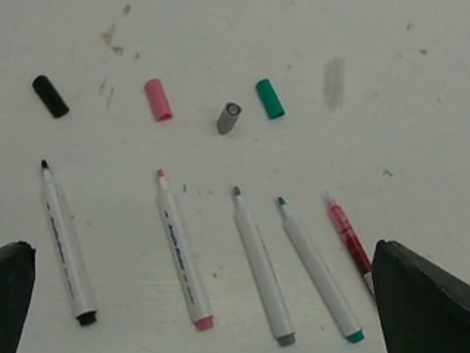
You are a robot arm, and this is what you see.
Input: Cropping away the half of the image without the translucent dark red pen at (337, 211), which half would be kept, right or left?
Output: right
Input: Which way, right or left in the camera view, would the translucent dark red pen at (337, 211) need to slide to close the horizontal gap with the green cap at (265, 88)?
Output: left
